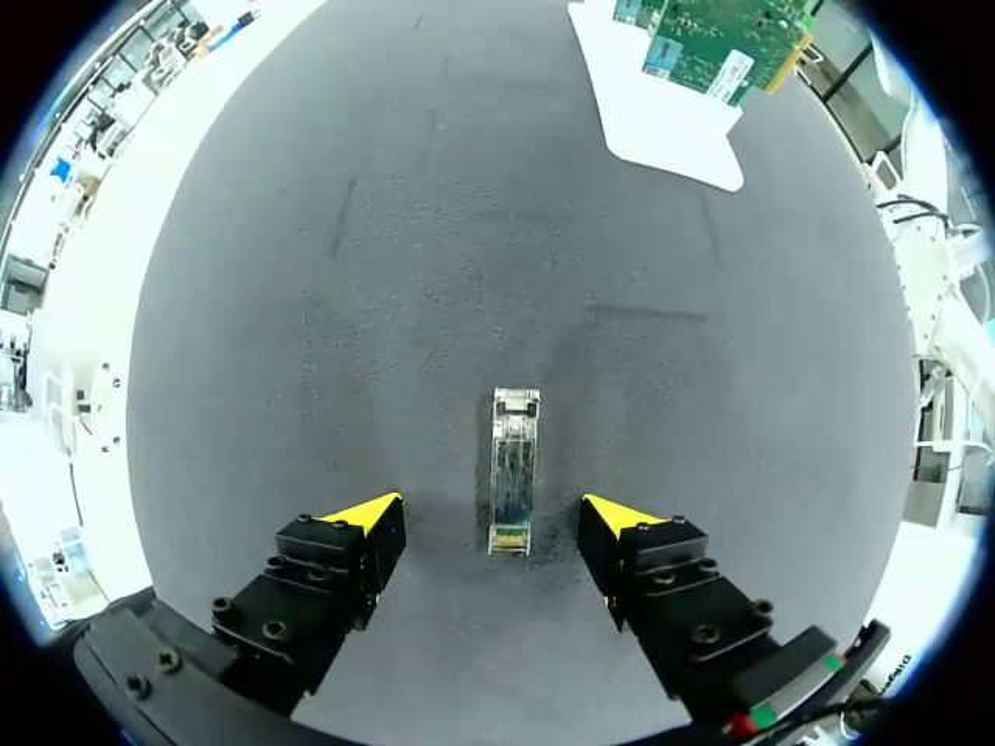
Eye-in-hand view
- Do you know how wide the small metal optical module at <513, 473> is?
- 1.4cm
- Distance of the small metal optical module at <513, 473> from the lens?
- 10.6cm
